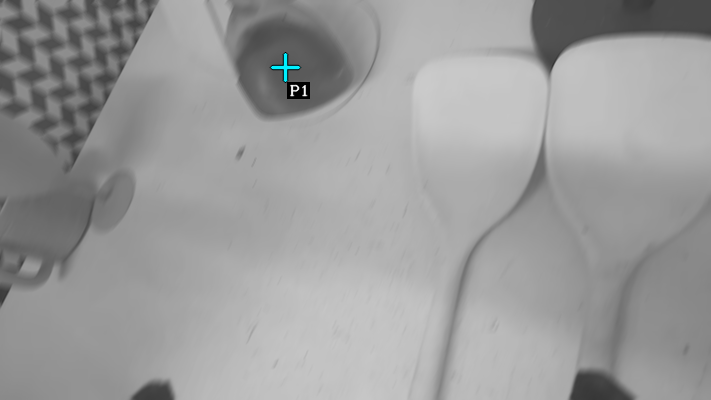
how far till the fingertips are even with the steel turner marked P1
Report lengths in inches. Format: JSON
{"value_in": 10.8}
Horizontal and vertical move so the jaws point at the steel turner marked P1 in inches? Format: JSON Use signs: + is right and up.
{"right_in": -1.9, "up_in": 0.2}
